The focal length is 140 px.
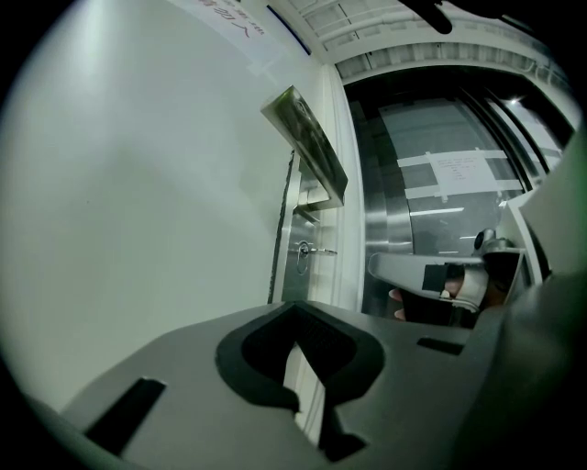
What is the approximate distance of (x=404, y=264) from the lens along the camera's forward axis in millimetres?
93

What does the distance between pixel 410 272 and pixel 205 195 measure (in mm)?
164

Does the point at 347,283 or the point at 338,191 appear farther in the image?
the point at 347,283

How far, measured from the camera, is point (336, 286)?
19.2cm

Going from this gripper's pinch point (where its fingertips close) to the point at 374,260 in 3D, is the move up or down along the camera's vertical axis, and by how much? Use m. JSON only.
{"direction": "up", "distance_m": 0.027}

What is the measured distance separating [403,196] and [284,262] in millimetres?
635

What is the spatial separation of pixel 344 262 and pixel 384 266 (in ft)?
0.345

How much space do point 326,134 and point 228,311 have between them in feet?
1.177

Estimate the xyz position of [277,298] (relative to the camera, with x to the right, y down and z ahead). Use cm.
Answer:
(-1.6, 6.7, 13.3)

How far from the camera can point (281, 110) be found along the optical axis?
64mm

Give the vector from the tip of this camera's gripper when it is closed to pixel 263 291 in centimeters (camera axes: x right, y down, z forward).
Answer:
(-3.7, 0.3, 1.7)

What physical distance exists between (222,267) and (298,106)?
0.394 feet

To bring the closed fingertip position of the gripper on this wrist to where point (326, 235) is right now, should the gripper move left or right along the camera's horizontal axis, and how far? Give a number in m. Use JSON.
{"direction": "right", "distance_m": 0.041}

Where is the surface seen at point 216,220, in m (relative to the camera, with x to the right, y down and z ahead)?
(-0.057, -0.010, 0.096)

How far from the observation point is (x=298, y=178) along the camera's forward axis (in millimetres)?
164

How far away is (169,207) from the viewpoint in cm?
6.9

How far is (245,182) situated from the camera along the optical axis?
11.8cm

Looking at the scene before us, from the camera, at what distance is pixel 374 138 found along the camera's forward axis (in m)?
0.646

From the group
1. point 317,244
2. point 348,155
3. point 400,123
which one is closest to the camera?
point 317,244

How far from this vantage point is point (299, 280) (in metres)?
0.154

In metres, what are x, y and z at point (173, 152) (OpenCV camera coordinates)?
(-0.081, -0.055, 0.068)

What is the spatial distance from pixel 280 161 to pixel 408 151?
0.782 m

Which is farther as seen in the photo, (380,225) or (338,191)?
(380,225)

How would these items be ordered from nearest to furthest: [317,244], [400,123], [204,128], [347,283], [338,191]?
[204,128] < [338,191] < [317,244] < [347,283] < [400,123]

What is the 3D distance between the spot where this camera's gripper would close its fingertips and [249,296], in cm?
4.7

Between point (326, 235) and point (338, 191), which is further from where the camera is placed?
point (326, 235)

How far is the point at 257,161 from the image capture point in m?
0.129
